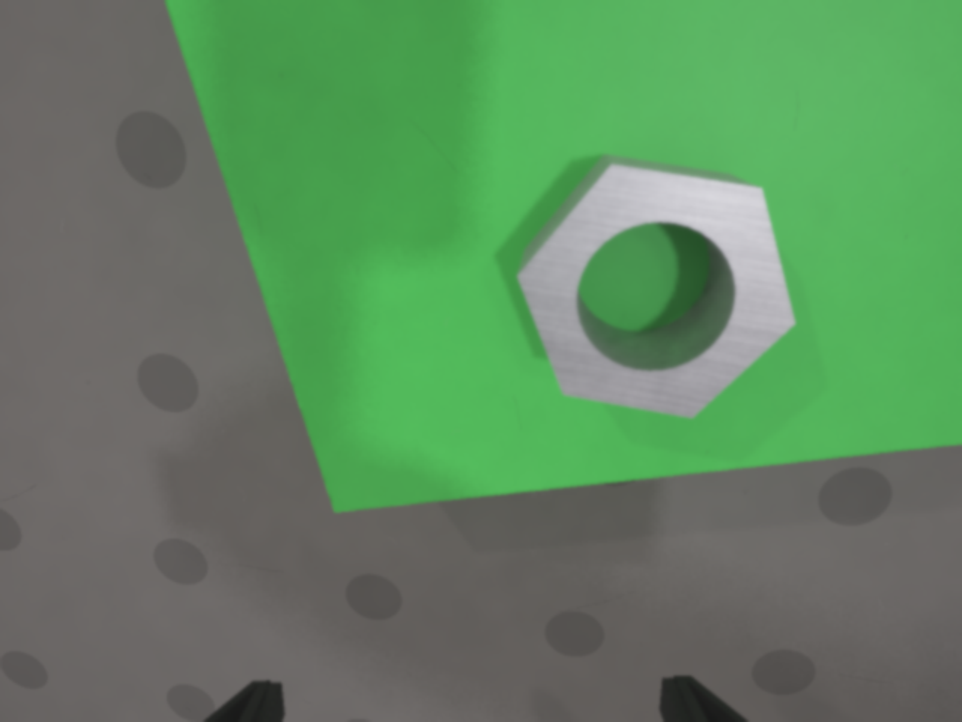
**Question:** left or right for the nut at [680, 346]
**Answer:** I'd say right.

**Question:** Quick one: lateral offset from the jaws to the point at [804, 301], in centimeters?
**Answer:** Should be 5.2 centimeters right.

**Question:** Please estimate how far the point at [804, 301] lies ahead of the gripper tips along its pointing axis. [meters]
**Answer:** 0.011 meters along the approach axis.

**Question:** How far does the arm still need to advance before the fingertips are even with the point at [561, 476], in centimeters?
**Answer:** Something like 2.0 centimeters.

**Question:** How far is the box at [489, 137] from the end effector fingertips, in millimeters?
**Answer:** 89 millimeters in a straight line.

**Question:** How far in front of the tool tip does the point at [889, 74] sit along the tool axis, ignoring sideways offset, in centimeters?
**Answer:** Approx. 0.8 centimeters.

